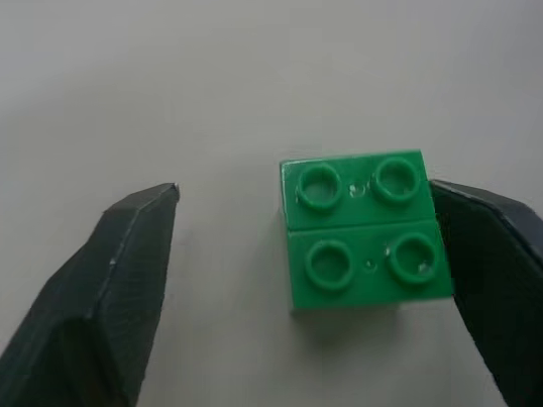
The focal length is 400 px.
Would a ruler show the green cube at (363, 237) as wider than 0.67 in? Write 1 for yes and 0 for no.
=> 1
